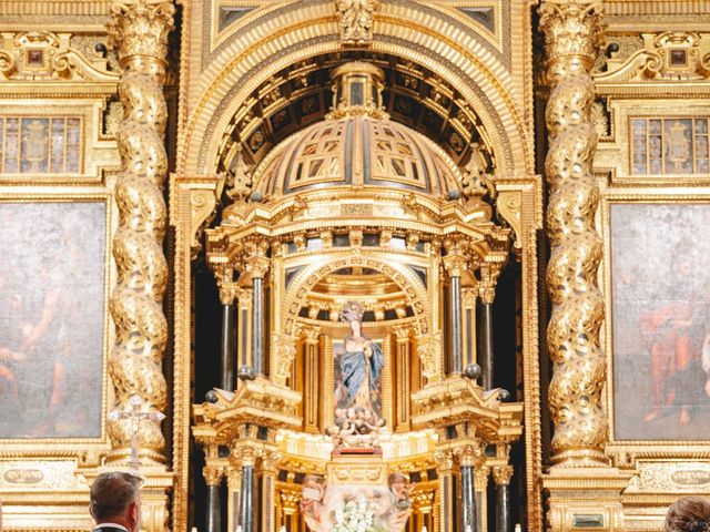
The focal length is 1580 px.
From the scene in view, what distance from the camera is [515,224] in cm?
1980

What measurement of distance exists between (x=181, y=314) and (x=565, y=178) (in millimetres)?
5032

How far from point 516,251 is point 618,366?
1.92 metres

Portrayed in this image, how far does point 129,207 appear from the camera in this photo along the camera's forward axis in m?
19.3

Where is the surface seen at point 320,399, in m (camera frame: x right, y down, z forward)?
(-0.45, 1.71, 20.20)

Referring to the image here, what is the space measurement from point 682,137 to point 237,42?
5.87 m

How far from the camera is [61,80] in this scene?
66.9 ft

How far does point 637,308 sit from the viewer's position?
20.0 metres

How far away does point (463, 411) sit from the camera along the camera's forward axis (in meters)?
18.2

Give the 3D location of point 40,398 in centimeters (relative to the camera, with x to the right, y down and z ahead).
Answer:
(-388, 164, 1955)

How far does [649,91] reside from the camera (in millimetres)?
20344

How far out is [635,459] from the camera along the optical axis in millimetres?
19281

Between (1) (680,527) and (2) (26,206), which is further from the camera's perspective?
(2) (26,206)

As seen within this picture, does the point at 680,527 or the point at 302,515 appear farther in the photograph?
the point at 302,515

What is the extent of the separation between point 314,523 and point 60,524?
3.03 m

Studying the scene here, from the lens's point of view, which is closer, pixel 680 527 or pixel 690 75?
pixel 680 527

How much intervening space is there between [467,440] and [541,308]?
2475mm

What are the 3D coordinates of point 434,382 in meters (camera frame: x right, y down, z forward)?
(0.94, 1.39, 18.78)

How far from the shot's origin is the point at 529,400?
1933cm

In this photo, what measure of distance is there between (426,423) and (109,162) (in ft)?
17.4

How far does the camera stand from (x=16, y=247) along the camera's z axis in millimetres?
20047
